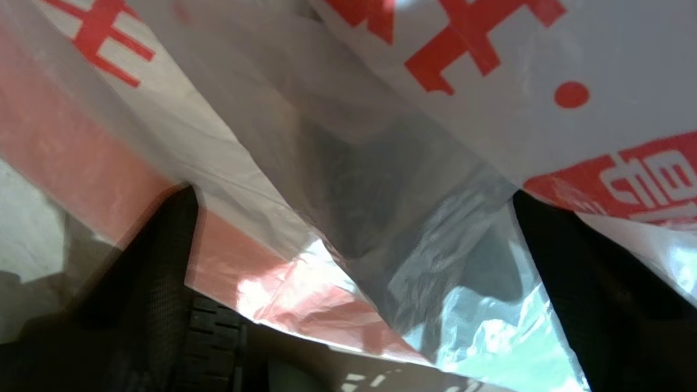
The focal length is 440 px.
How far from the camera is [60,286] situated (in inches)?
18.40

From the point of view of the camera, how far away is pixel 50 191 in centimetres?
38.9

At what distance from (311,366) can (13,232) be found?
403 millimetres

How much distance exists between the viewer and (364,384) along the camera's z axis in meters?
0.65

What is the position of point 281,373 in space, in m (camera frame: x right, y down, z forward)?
(-0.082, 0.215, 0.513)

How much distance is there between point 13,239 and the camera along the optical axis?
1.390 feet

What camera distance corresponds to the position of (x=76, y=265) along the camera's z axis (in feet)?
1.48

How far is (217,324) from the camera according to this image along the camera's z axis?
1.428ft

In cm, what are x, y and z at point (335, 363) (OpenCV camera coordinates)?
(-1.9, 24.0, 61.3)

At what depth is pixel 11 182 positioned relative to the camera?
386 millimetres

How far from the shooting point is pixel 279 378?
50.1cm

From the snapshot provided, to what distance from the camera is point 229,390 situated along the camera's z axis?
0.40 m

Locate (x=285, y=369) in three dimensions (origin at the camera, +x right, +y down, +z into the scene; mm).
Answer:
(-79, 216, 529)
